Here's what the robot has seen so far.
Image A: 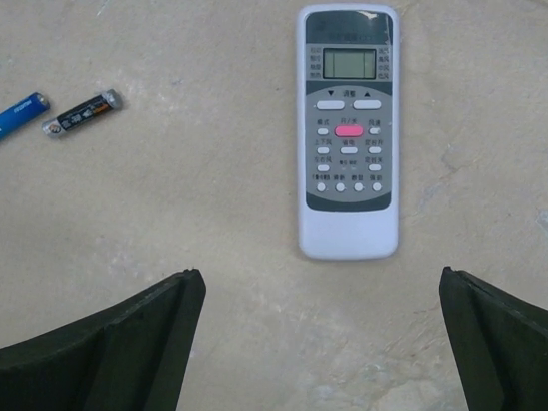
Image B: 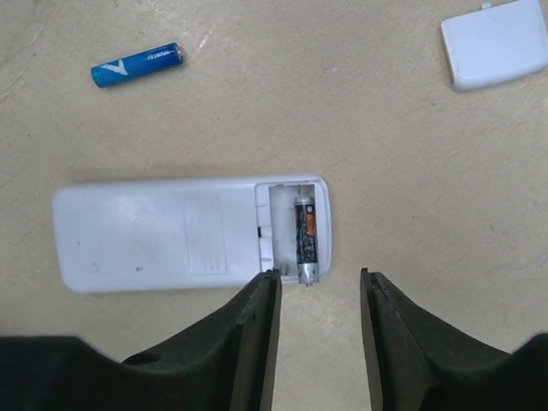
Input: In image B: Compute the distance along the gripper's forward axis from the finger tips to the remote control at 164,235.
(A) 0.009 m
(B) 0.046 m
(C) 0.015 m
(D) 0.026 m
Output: B
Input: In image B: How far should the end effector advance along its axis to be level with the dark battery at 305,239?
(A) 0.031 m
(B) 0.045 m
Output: B
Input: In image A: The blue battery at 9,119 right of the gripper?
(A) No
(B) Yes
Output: A
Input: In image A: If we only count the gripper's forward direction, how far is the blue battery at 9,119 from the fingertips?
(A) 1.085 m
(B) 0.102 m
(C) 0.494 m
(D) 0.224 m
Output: B
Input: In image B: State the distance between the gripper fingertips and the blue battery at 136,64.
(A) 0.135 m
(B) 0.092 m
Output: A
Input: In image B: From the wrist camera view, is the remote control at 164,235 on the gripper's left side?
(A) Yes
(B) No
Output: A
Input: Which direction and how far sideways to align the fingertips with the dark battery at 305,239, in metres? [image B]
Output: left by 0.008 m
